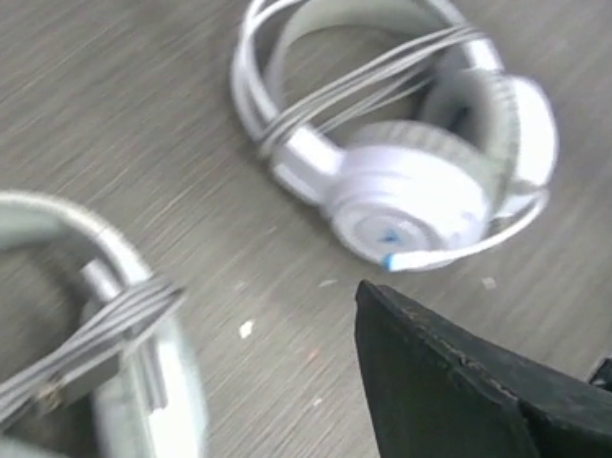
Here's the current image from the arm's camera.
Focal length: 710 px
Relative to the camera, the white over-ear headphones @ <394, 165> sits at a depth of 41.7 cm.
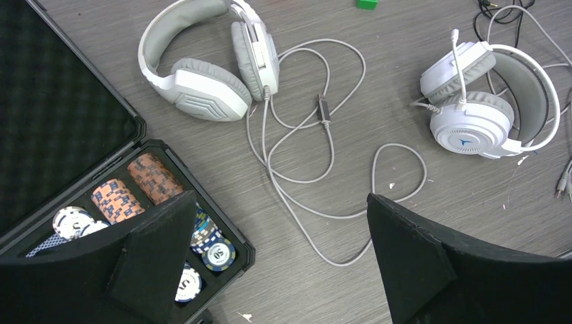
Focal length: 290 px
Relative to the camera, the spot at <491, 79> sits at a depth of 50.6 cm.
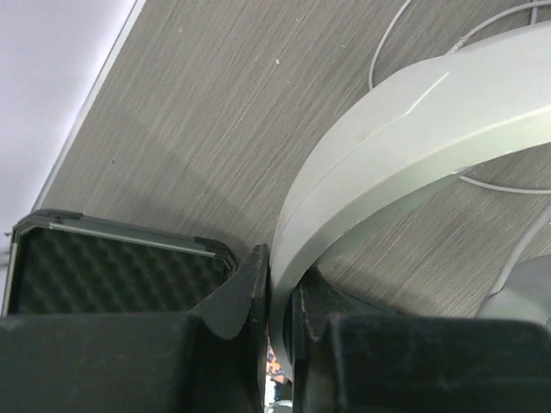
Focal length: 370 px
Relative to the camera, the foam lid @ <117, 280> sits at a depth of 39.3 cm.
